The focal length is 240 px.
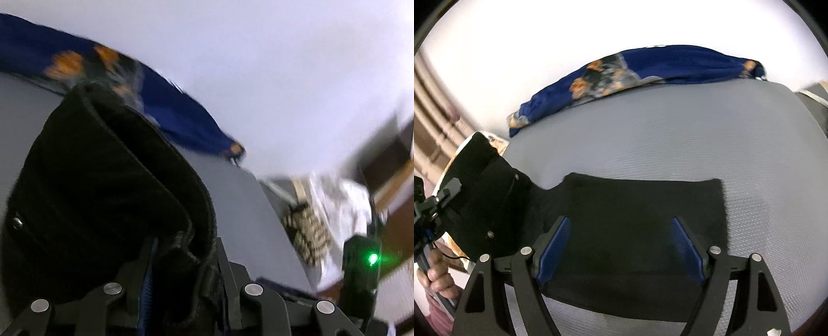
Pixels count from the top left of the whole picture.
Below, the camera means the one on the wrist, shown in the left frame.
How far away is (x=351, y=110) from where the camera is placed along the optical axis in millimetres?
965

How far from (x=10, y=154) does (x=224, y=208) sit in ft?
1.53

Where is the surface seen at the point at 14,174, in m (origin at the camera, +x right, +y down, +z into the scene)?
(-0.251, 0.005, 0.243)

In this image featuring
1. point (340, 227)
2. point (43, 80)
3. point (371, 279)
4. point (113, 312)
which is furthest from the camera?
point (340, 227)

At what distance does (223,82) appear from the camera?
2.208ft

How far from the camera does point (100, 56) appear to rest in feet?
1.38

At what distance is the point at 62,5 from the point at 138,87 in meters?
0.27

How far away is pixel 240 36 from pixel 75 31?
41.3cm

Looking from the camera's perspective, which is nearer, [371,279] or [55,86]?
[371,279]

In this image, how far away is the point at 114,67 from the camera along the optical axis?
0.45m

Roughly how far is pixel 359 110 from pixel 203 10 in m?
0.90

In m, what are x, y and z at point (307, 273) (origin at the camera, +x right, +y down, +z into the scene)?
(0.418, 0.421, 0.854)

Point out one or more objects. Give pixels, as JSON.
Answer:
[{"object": "pants", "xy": [102, 189]}]

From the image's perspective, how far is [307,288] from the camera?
24.81 inches

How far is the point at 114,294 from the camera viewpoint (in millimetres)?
68

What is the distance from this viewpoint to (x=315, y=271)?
0.87m

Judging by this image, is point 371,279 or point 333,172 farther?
point 333,172

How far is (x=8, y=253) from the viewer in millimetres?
179
